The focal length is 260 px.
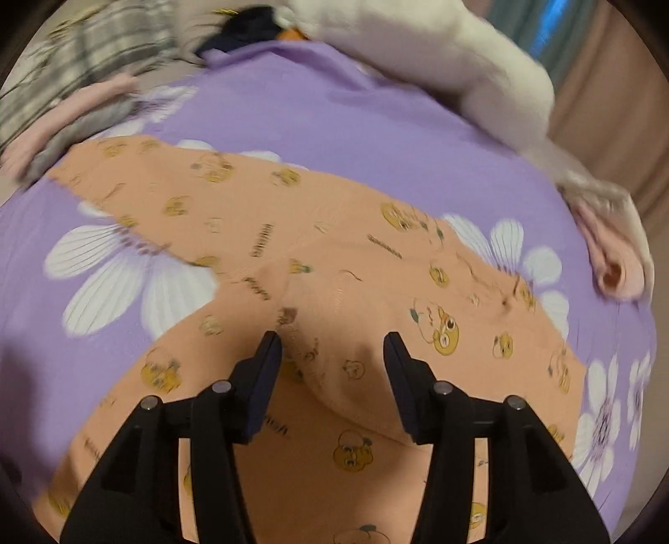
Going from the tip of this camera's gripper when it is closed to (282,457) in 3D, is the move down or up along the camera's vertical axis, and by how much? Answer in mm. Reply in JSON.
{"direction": "down", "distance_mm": 63}

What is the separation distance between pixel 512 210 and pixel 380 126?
0.714 ft

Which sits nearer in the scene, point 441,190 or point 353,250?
point 353,250

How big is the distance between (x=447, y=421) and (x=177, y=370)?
13.7 centimetres

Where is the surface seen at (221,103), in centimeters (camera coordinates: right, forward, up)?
(-15.0, 26.1, 22.7)

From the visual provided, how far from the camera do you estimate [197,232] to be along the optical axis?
175 millimetres

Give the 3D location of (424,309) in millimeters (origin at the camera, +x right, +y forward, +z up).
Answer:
(69, 189, -27)

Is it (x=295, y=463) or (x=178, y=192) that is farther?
(x=178, y=192)

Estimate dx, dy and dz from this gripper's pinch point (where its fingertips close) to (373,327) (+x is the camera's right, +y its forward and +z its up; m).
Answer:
(0.025, 0.042, 0.000)

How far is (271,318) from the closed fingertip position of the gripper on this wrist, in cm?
4.8

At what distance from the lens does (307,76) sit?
0.306 metres

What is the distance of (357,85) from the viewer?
1.015ft

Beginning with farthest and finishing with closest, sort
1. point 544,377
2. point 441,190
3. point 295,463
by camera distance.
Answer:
1. point 441,190
2. point 544,377
3. point 295,463

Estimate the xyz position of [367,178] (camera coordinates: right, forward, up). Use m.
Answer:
(0.035, 0.262, 0.102)

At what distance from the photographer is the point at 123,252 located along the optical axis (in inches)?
6.02

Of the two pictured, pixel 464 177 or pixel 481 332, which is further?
pixel 464 177

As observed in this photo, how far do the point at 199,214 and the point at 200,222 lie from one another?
10 mm

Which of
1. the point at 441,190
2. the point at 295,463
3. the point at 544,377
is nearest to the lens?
the point at 295,463

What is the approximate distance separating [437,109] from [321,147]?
0.615ft

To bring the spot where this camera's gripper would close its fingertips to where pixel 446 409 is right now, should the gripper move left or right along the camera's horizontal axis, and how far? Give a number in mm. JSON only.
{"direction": "right", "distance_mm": 33}

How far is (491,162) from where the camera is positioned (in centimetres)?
29.4

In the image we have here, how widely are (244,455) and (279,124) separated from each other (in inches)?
13.09

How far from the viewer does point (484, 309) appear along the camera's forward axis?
20.5cm

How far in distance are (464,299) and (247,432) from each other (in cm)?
20.0

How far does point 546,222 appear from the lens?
0.921 feet

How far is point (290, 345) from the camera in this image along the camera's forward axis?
0.149 metres

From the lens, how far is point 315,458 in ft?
0.381
